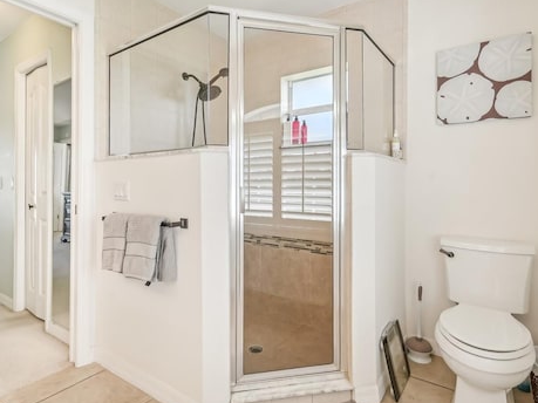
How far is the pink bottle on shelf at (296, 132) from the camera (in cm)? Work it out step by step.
Opposite edges: (296, 116), (295, 144)
Actual span: about 18.1 cm
Apparent span = sqrt((296 - 295)^2 + (144 - 116)^2) = 28 px
Focal length: about 320 px
Distance = focal length * actual span / apparent span = 320 * 18.1 / 28 = 206.9 cm
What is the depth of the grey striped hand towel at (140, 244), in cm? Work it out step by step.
Opposite edges: (146, 214), (137, 279)
Actual span: about 34.0 cm
Apparent span = sqrt((146 - 137)^2 + (279 - 214)^2) = 66 px
Distance = focal length * actual span / apparent span = 320 * 34.0 / 66 = 164.8 cm
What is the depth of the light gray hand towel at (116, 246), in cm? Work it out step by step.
Opposite edges: (116, 212), (111, 271)
Actual span: about 32.9 cm
Apparent span = sqrt((116 - 111)^2 + (271 - 212)^2) = 59 px
Distance = focal length * actual span / apparent span = 320 * 32.9 / 59 = 178.4 cm
